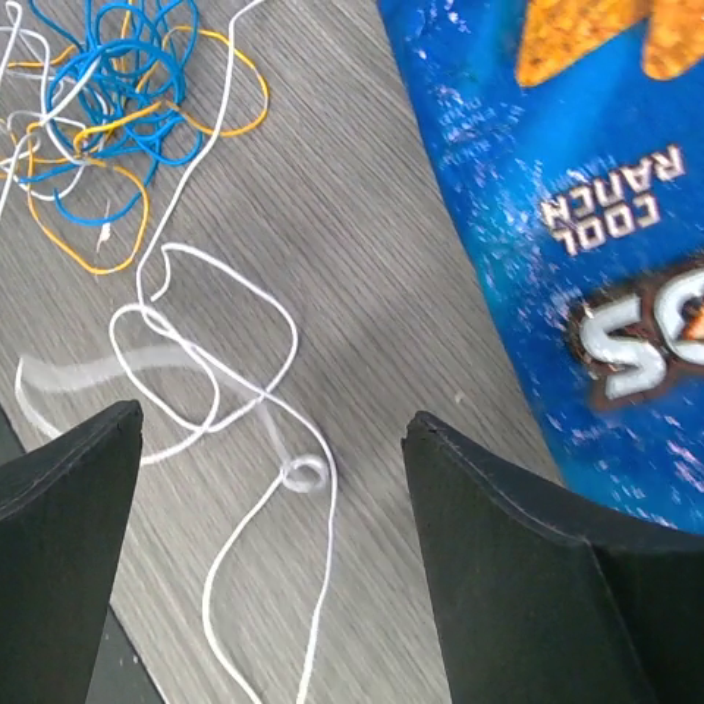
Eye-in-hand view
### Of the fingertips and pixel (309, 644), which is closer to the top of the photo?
the fingertips

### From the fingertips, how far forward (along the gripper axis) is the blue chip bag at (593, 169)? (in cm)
5.7

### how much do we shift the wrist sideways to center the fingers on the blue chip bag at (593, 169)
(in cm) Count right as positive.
8.8

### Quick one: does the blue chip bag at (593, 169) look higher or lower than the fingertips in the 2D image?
higher

